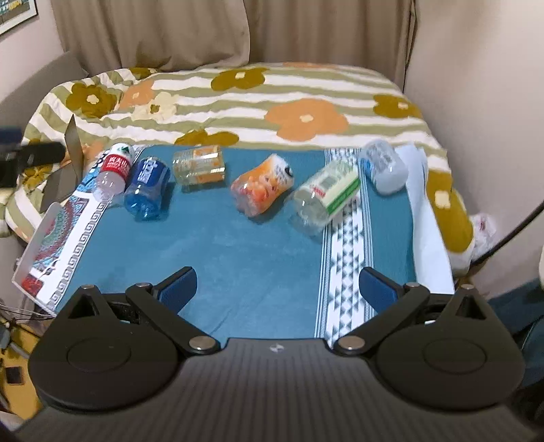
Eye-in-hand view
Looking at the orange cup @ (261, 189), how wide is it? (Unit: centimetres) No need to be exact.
6 cm

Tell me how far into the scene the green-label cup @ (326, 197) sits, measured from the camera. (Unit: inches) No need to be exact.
12 in

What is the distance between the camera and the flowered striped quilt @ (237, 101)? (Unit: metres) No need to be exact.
0.94 m

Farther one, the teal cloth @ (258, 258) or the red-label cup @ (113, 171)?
the red-label cup

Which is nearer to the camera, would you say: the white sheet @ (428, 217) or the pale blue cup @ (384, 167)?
the white sheet

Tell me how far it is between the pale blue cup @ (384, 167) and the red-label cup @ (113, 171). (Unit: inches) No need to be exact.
18 in

